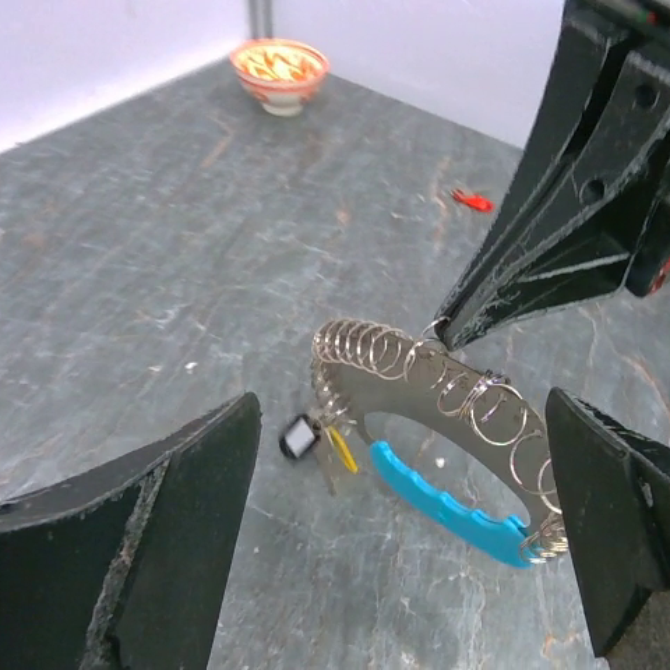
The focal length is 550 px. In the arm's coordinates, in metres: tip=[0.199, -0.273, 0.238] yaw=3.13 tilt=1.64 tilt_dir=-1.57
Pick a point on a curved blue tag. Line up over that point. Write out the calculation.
Curved blue tag: pixel (499, 538)
Spot straight below the gripper: (363, 640)
Error right in the image ≈ 0.055 m
Error up in the image ≈ 0.016 m
Image right, in the arm's axes = (cos(yaw), sin(yaw)) = (cos(3.13), sin(3.13)) = (-1.000, 0.012)
Image up, in the arm's axes = (-sin(yaw), cos(yaw)) = (-0.012, -1.000)
Move = error right × image right + error up × image up = 0.055 × (-1.000, 0.012) + 0.016 × (-0.012, -1.000) = (-0.055, -0.015) m
Goal = tip + move = (0.199, -0.273) + (-0.055, -0.015) = (0.144, -0.288) m
Length of the move = √((-0.055)² + (-0.015)²) = 0.057 m
Lined up to begin with (within 0.02 m)? 0.057 ≥ 0.02, so no
